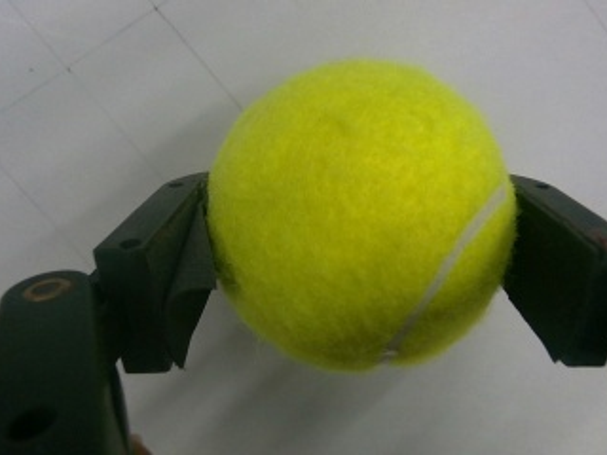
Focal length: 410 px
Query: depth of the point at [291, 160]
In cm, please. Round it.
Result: Roughly 6 centimetres.
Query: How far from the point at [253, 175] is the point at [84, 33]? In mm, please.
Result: I get 89 millimetres.
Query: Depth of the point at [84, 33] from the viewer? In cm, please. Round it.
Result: Estimated at 12 centimetres.
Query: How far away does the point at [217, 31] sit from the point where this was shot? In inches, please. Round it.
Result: Its depth is about 5 inches.
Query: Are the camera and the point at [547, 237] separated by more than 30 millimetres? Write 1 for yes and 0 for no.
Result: 1
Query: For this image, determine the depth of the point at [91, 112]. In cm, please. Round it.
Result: 12 centimetres from the camera.
